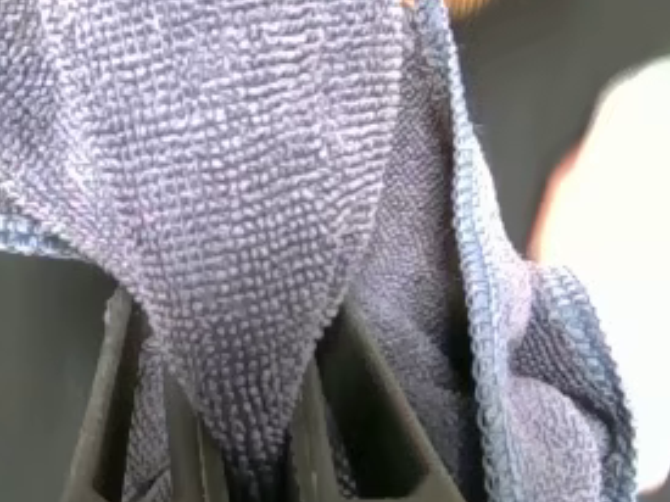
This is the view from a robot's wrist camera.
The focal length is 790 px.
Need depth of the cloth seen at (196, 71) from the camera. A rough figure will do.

~3 in

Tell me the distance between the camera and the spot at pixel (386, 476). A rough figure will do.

~3 in

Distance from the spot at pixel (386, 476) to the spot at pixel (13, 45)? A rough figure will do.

~2 in

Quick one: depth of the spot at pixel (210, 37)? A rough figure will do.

~3 in

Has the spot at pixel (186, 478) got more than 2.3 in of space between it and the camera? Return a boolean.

true

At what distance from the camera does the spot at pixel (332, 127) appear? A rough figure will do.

~3 in

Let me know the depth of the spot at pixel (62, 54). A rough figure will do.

~3 in

